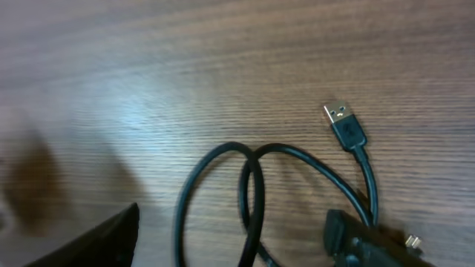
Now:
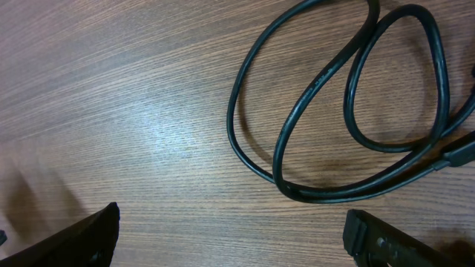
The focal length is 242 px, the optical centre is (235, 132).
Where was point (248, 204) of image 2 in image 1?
[443, 206]
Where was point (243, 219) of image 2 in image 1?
[433, 228]
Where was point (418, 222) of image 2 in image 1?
out of view
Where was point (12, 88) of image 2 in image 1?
[48, 15]
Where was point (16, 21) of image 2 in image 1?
out of view
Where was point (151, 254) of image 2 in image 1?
out of view
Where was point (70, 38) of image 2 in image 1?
out of view
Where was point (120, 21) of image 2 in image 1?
out of view
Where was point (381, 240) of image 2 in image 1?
on the gripper
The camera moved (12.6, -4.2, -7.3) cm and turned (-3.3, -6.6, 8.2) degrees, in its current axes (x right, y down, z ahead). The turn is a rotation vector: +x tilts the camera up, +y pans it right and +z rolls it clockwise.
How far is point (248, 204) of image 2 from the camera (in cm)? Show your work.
Match in image 1: (443, 206)
Lens distortion: small
Corrected for the turn = (443, 206) rotated by (3.3, 6.6, -8.2) degrees = (502, 163)
Disparity in x = 502 - 248 = 254 px
Pixels from centre = 502 - 235 = 267 px
Depth = (focal length * move right - pixels from centre * move ahead) / disparity = (242 * 12.6 - 267 * (-7.3)) / 254 = (3049.2 - (-1949.1)) / 254 = 4998.3 / 254 = 19.7 cm
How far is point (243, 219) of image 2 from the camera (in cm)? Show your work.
Match in image 1: (433, 228)
Lens distortion: small
Corrected for the turn = (433, 228) rotated by (3.3, 6.6, -8.2) degrees = (492, 188)
Disparity in x = 492 - 243 = 249 px
Pixels from centre = 492 - 235 = 257 px
Depth = (focal length * move right - pixels from centre * move ahead) / disparity = (242 * 12.6 - 257 * (-7.3)) / 249 = (3049.2 - (-1876.1)) / 249 = 4925.3 / 249 = 19.8 cm
